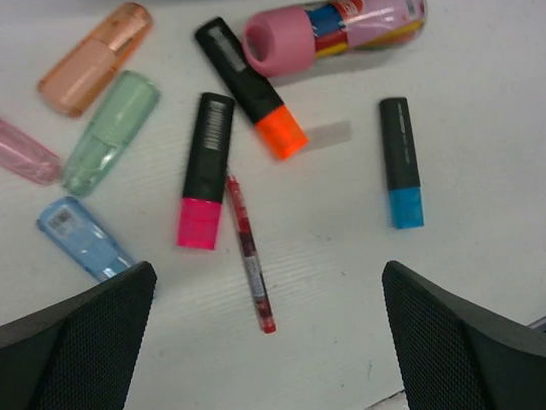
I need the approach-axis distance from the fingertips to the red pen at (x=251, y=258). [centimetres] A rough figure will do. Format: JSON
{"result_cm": 9}
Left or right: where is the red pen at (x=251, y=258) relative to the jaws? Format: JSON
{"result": "left"}
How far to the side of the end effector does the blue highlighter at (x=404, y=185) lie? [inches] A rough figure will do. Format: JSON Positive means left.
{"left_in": -4}
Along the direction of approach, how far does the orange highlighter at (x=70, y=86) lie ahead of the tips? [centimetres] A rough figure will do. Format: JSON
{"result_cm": 14}
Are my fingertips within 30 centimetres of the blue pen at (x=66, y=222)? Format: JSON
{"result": true}
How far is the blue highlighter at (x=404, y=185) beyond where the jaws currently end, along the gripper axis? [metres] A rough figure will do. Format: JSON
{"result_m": 0.15}
